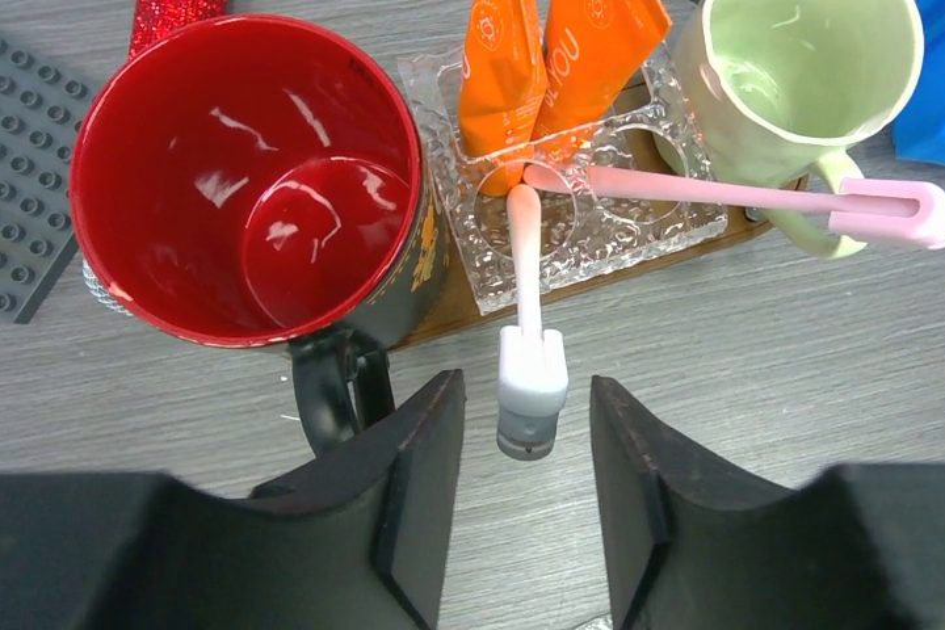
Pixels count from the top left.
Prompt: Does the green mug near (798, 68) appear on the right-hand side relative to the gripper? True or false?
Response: true

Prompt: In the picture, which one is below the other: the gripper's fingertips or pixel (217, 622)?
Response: Pixel (217, 622) appears below the gripper's fingertips in the picture.

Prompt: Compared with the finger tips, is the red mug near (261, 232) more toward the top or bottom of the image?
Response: The red mug near (261, 232) is closer to the top edge than the finger tips.

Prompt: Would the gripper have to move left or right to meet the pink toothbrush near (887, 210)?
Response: My answer: right.

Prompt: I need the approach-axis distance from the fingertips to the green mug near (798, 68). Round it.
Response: 18 cm or so.

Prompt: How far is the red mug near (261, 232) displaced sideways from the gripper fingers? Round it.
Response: Should be 12 cm to the left.

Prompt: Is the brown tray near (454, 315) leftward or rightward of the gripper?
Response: Left!

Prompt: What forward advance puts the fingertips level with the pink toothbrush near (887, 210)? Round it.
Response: I'd say 3 cm.

